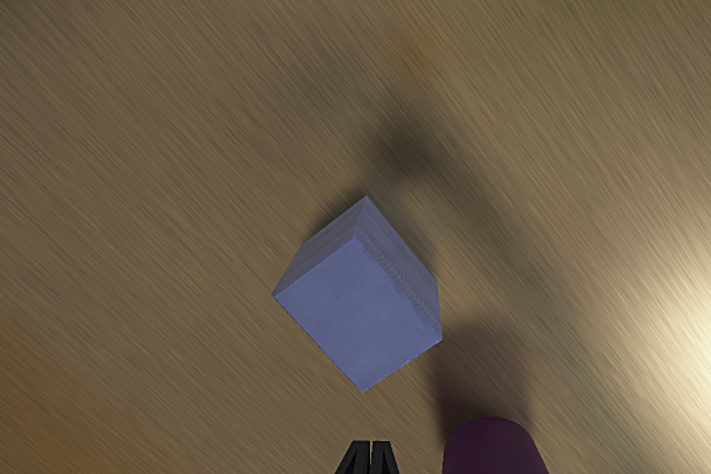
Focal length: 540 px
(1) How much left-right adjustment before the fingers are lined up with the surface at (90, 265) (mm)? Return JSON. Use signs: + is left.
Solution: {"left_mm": 143}
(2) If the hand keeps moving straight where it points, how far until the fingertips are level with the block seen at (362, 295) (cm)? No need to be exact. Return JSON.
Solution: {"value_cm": 8}
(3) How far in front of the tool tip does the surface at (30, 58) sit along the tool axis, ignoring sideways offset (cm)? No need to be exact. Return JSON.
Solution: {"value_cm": 14}
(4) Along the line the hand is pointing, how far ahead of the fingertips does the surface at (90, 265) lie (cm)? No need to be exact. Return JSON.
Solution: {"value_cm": 13}
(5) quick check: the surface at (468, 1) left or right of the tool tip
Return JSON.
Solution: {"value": "right"}
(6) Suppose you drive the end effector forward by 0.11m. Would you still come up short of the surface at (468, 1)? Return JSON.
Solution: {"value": true}
